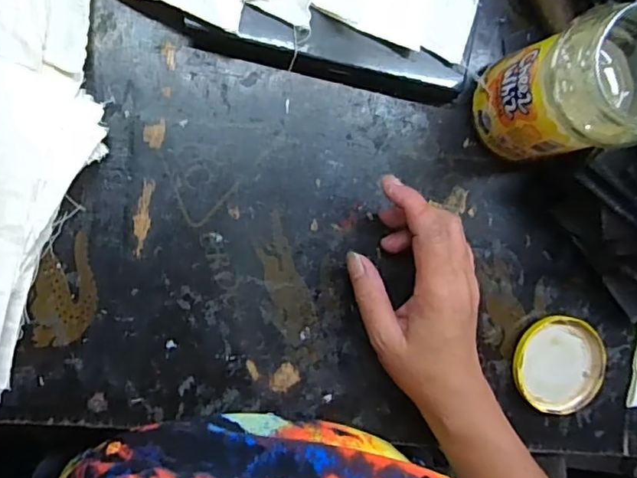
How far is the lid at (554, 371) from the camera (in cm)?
41.3
